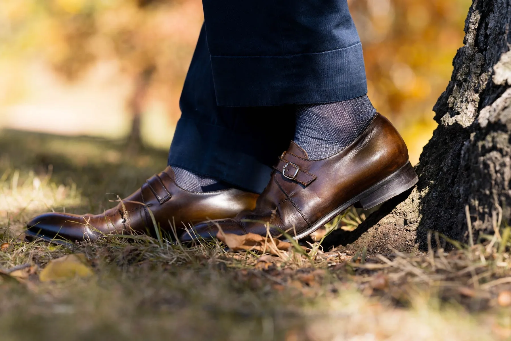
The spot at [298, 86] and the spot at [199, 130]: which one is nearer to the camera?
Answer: The spot at [298, 86]
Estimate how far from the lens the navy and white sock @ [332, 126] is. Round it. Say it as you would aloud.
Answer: Eighty-two centimetres
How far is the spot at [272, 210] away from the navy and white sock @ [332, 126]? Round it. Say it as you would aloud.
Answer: Thirteen centimetres
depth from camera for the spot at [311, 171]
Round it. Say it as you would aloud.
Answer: Eighty-one centimetres
